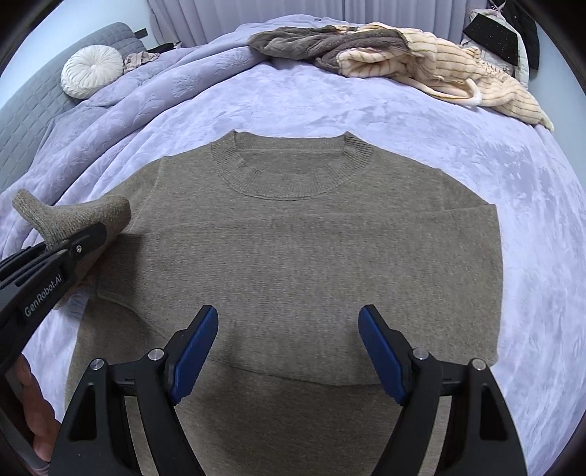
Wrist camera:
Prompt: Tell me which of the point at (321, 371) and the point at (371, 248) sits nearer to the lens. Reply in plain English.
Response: The point at (321, 371) is in front.

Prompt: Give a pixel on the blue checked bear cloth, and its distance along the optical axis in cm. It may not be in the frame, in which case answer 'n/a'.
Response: n/a

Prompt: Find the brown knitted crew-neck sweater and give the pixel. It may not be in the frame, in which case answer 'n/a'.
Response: (293, 256)

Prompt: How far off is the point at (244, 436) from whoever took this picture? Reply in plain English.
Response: 11.9 centimeters or so.

